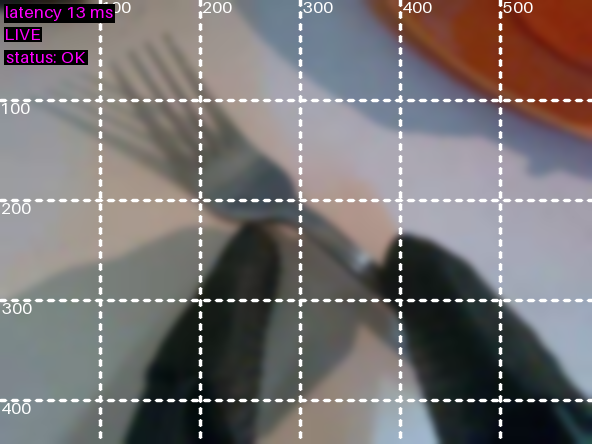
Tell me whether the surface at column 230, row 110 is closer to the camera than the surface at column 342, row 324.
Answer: no
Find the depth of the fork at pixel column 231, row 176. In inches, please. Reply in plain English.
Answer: About 4.5 in from the camera.
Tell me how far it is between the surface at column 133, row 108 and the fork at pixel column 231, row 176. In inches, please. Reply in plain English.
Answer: Around 1.6 in, point to point.
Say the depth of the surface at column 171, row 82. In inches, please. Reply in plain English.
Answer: 5.0 in from the camera.
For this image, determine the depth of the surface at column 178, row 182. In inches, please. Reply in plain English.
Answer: Looks like 4.4 in.
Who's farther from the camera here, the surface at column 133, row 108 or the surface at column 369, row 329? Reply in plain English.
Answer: The surface at column 133, row 108 is the farther one.
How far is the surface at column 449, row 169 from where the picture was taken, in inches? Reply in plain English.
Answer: Close to 5.0 in.
